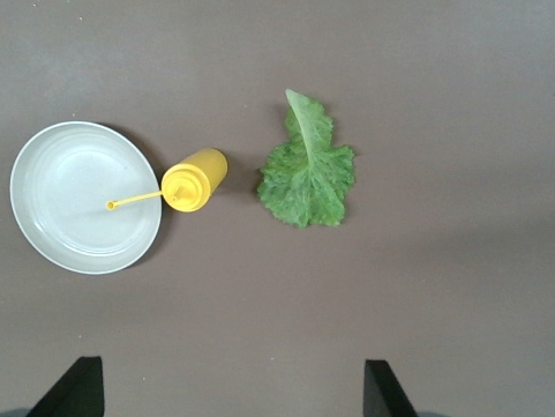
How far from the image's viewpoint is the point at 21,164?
1.809 feet

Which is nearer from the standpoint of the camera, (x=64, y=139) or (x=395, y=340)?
(x=64, y=139)

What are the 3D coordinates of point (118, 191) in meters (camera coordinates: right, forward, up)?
(-0.206, 0.571, 0.022)

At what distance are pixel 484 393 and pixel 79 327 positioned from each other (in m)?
0.575

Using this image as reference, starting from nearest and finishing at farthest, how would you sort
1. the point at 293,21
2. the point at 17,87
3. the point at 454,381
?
the point at 293,21 → the point at 17,87 → the point at 454,381

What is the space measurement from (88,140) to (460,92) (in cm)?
45.5

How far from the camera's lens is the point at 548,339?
0.594 m

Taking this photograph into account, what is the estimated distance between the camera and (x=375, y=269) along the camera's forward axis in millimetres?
583

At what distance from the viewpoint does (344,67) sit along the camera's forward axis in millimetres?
524

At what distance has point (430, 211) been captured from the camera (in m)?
0.561

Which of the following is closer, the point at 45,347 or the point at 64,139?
the point at 64,139

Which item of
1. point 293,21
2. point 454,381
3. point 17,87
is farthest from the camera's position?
point 454,381

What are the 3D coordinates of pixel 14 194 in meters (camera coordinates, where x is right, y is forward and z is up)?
(-0.336, 0.560, 0.018)

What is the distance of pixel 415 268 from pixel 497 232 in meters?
0.109

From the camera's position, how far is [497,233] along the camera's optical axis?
0.563m

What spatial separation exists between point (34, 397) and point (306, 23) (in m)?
0.660

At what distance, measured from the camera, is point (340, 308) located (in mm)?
600

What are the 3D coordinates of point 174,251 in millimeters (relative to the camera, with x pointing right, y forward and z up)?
(-137, 593, -57)

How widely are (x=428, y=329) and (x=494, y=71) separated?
0.335 m

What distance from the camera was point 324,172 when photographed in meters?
0.541

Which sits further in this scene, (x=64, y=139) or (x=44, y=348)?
(x=44, y=348)

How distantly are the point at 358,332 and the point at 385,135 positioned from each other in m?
0.264

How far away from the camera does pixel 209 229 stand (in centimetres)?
58.3
